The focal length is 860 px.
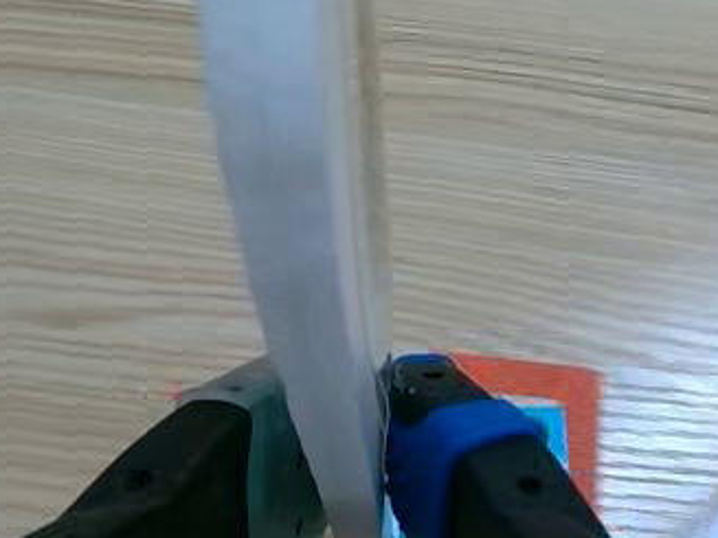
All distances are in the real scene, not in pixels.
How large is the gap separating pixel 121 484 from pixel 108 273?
15.0 cm

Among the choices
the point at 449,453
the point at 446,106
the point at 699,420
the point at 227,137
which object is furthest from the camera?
the point at 446,106

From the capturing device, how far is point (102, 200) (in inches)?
9.62

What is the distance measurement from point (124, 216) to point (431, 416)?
0.161 meters

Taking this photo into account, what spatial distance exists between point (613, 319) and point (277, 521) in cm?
13.6

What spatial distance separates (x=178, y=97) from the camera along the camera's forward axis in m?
0.264

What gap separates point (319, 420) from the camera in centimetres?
8.3

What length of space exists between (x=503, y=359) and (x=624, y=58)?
116 mm

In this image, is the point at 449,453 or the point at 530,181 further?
the point at 530,181

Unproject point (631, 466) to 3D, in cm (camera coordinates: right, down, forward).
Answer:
(6.5, 4.7, 19.8)

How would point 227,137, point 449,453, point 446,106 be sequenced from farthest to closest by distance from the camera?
point 446,106 > point 449,453 > point 227,137

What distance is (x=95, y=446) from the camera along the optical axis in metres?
0.205

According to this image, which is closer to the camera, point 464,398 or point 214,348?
point 464,398

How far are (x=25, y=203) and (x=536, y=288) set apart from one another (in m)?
0.140

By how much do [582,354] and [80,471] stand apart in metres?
0.125

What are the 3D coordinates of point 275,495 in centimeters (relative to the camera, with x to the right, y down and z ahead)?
(-1.1, 2.9, 10.9)

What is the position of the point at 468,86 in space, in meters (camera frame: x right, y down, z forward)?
(0.034, -0.055, 0.265)

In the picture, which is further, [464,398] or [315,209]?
[464,398]

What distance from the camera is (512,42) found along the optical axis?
27.6 cm

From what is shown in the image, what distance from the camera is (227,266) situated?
232mm

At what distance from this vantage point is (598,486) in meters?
0.196

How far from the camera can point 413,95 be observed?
0.264 meters

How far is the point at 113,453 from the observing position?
0.204 meters
